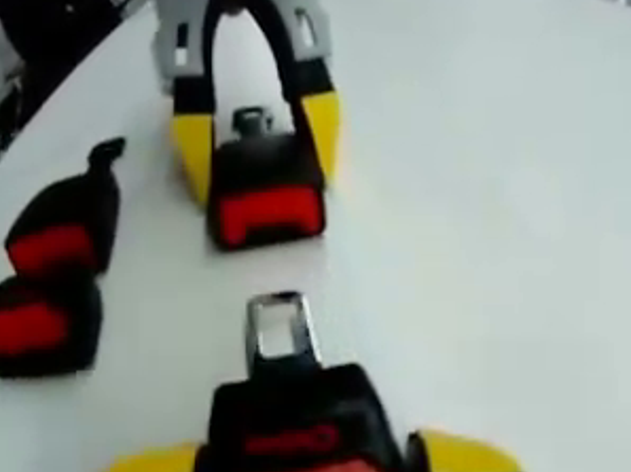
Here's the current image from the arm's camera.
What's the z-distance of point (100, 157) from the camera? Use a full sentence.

From the viewpoint of this photo, point (100, 157) is 27.9 centimetres away.

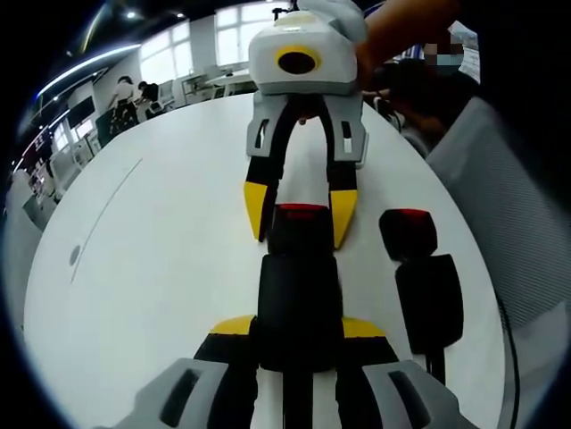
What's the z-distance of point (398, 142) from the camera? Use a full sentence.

From the viewpoint of this photo, point (398, 142) is 30.1 centimetres away.

